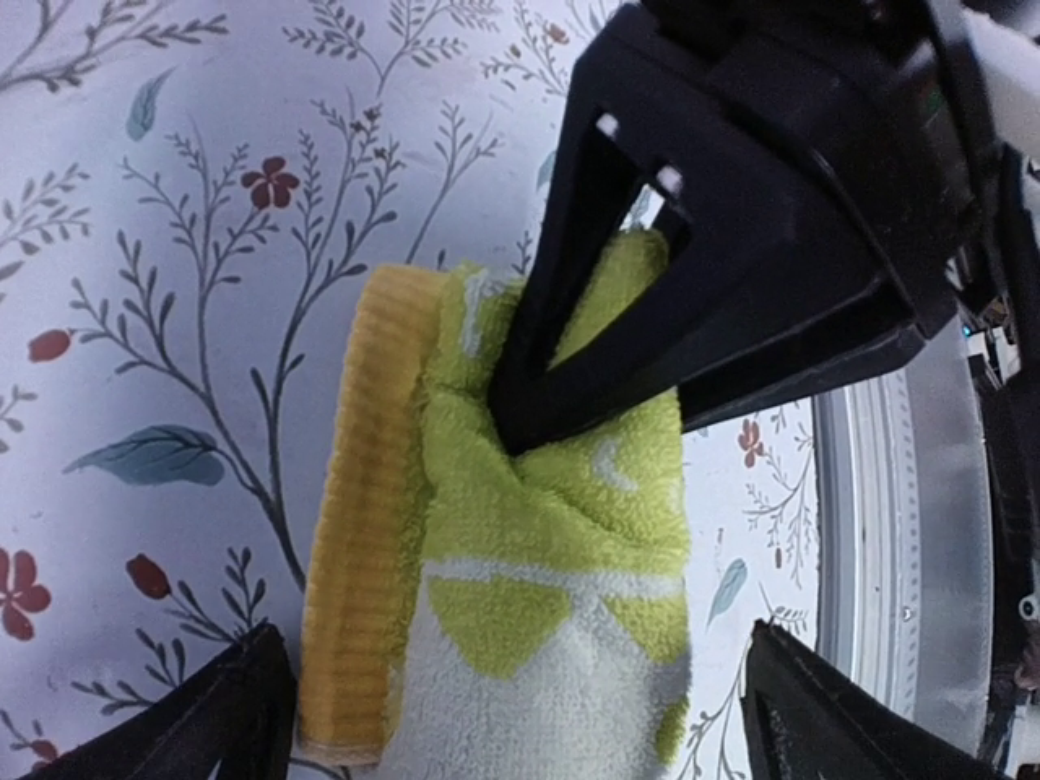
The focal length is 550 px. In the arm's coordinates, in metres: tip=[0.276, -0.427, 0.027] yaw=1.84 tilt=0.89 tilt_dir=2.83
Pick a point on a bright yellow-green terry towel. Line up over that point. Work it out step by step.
Bright yellow-green terry towel: pixel (537, 624)
Spot straight below the gripper: (517, 662)
Error right in the image ≈ -0.004 m
Error up in the image ≈ 0.008 m
Image right, in the arm's axes = (cos(yaw), sin(yaw)) = (cos(1.84), sin(1.84)) = (-0.266, 0.964)
Image up, in the arm's axes = (-sin(yaw), cos(yaw)) = (-0.964, -0.266)
Move = error right × image right + error up × image up = -0.004 × (-0.266, 0.964) + 0.008 × (-0.964, -0.266) = (-0.007, -0.006) m
New position = tip + move = (0.276, -0.427) + (-0.007, -0.006) = (0.269, -0.433) m
Length of the move = √((-0.007)² + (-0.006)²) = 0.009 m
Lined up already (within 0.02 m)? 0.009 < 0.02, so yes
